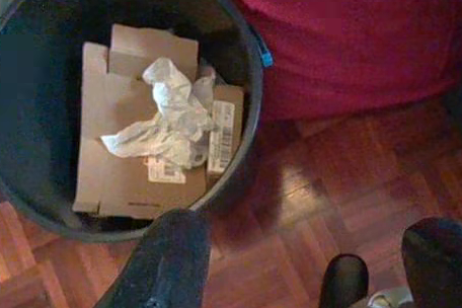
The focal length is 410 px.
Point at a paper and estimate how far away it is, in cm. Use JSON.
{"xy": [173, 137], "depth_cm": 53.2}
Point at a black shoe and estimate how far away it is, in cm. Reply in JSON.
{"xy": [344, 286], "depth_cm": 61.5}
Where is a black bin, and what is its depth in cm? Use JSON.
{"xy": [27, 76], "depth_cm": 46.7}
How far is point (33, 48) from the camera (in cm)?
46.0
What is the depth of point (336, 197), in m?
0.660
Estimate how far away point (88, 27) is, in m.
0.486
